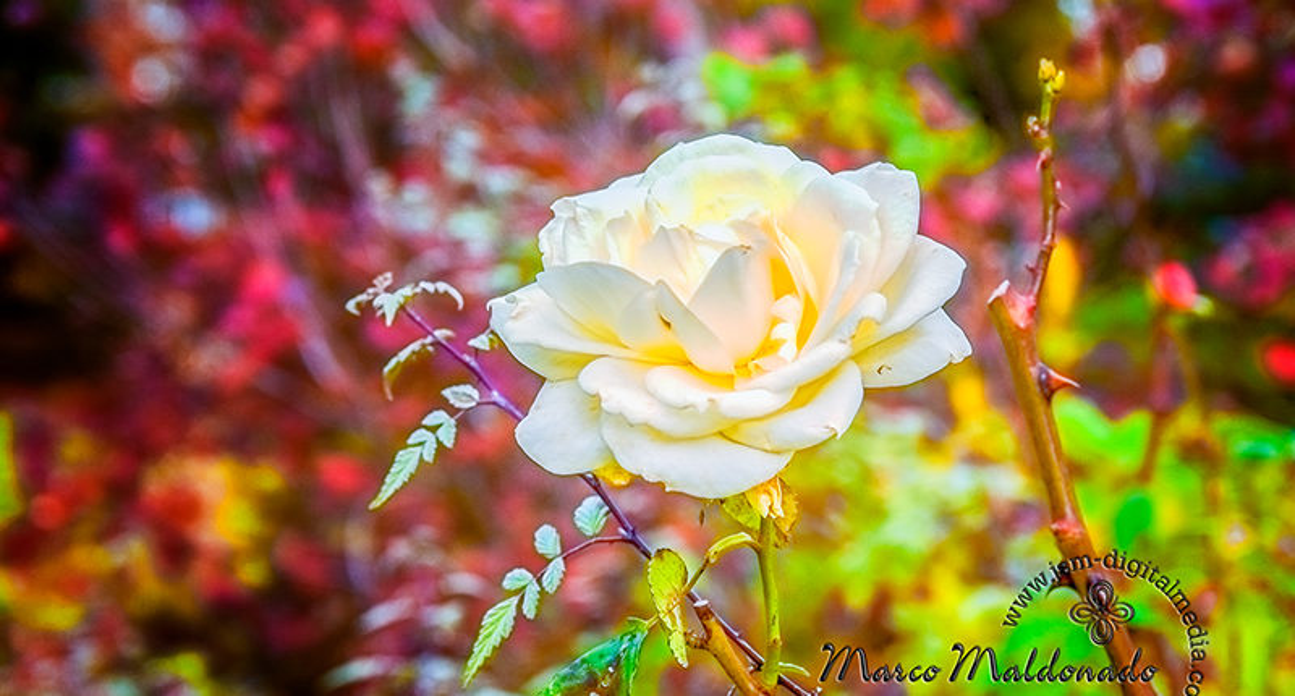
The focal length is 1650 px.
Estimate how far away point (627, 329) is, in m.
0.342
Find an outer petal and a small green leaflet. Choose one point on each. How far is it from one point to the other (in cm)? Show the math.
Outer petal: pixel (690, 460), depth: about 32.8 cm
Small green leaflet: pixel (669, 598), depth: about 34.1 cm
Gap across the image: about 3.0 cm
Depth gap = 34.1 - 32.8 = 1.3 cm
Total distance = sqrt(gap across the image^2 + depth gap^2) = sqrt(3.0^2 + 1.3^2) = 3.3 cm
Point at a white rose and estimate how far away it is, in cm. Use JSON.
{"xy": [726, 313], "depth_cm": 34.0}
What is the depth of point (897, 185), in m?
0.351
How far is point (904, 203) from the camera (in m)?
0.349
